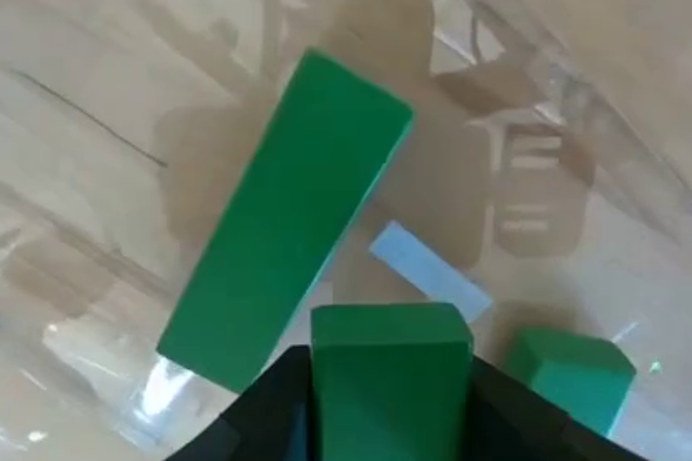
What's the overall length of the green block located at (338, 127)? 0.070 metres
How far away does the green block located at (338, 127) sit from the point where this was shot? 0.103 metres
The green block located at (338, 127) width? 0.023 metres
